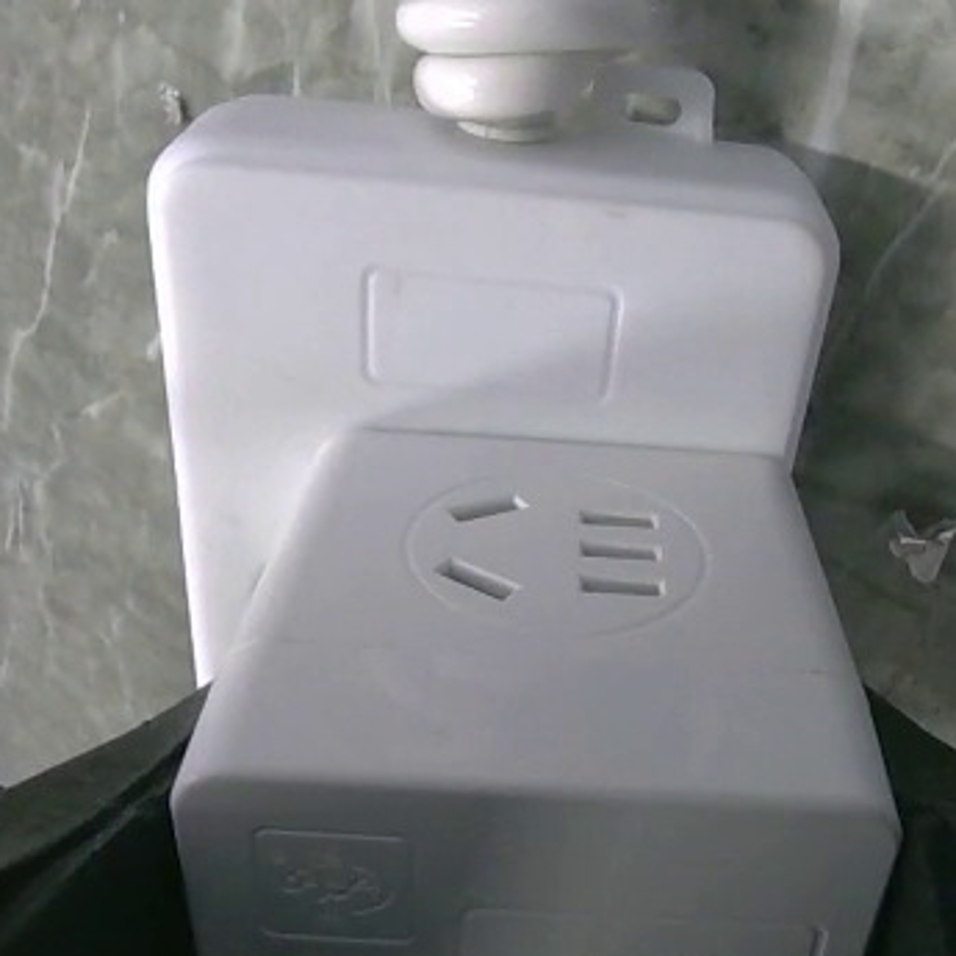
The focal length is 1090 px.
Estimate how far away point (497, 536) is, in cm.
11.4
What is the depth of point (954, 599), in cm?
15.4
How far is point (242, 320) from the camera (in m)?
0.124
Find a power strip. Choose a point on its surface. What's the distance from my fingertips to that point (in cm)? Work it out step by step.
Where the fingertips would meet: at (544, 661), depth ≈ 14.9 cm
Power strip: at (536, 816), depth ≈ 8.6 cm
Forward = object depth - fingertip depth = 8.6 - 14.9 = -6.3 cm
Right of the fingertips ≈ 0.2 cm
Down from the fingertips ≈ 0.5 cm
Straight-line distance = sqrt(forward^2 + right^2 + down^2) = sqrt((-6.3)^2 + 0.2^2 + 0.5^2) = 6.3 cm
